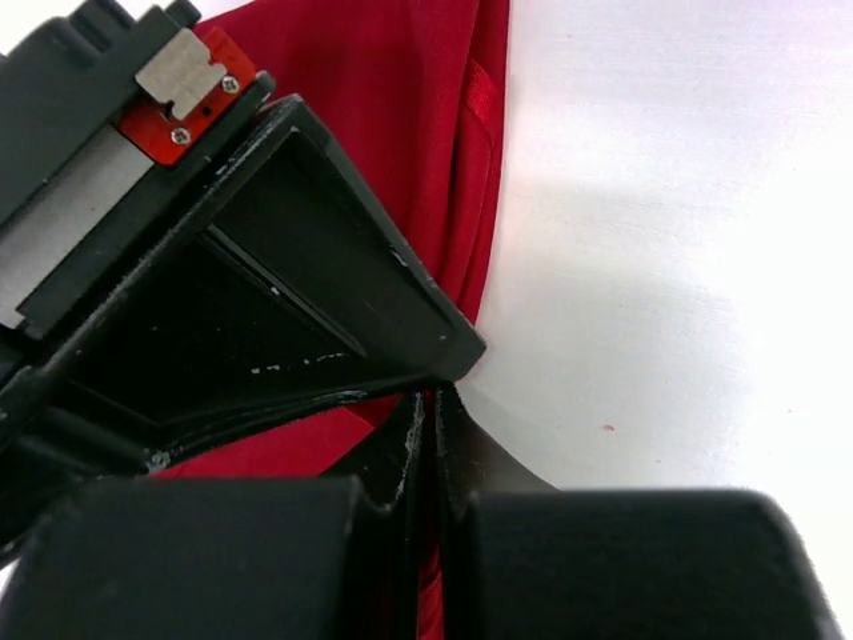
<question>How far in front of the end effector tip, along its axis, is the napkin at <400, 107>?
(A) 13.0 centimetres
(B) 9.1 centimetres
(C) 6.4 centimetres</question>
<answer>(C) 6.4 centimetres</answer>
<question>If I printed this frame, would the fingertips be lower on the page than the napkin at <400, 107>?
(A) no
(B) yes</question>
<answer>(B) yes</answer>
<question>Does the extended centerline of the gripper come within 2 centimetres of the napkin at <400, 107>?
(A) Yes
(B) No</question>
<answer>(B) No</answer>
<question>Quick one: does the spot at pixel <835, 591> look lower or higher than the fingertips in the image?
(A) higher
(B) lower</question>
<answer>(B) lower</answer>
